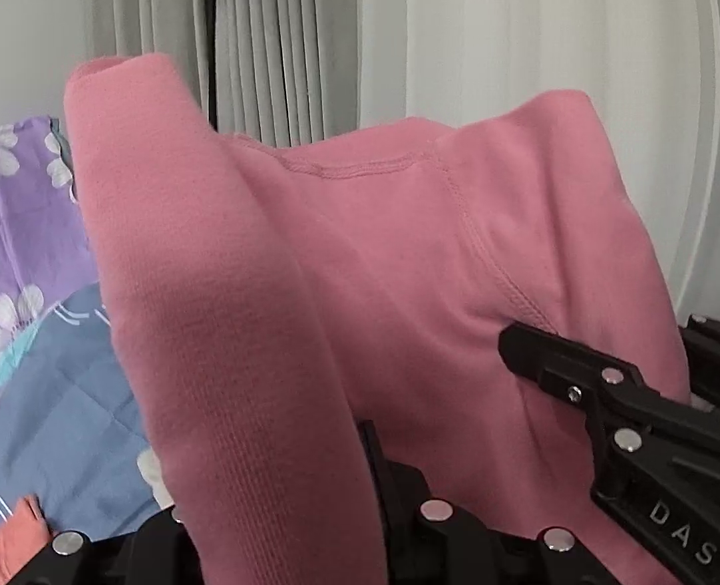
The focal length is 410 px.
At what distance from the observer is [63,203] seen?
78.2 centimetres

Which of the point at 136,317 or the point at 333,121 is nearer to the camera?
the point at 136,317

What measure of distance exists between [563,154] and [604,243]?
0.034 meters

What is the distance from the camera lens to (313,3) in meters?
0.669

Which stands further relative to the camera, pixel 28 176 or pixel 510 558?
pixel 28 176

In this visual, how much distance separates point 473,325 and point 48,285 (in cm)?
92.7

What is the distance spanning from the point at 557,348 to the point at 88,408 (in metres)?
0.501

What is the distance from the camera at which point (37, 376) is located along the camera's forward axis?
1.371 ft

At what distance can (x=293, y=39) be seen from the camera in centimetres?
72.7

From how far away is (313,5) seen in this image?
671 millimetres

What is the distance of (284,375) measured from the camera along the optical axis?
6.9 cm

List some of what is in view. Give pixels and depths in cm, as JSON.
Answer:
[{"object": "pink garment", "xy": [386, 271], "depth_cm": 15.2}, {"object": "blue patterned bedsheet", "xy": [40, 404], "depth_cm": 39.6}]

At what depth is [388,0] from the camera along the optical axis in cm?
64.9

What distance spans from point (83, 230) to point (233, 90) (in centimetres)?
49.1

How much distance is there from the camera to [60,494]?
323 mm

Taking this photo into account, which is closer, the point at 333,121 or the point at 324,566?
the point at 324,566

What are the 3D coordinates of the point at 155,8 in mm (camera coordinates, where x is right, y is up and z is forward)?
(-510, 781, 796)

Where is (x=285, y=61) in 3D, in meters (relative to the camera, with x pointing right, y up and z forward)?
(-0.143, 0.494, 0.758)
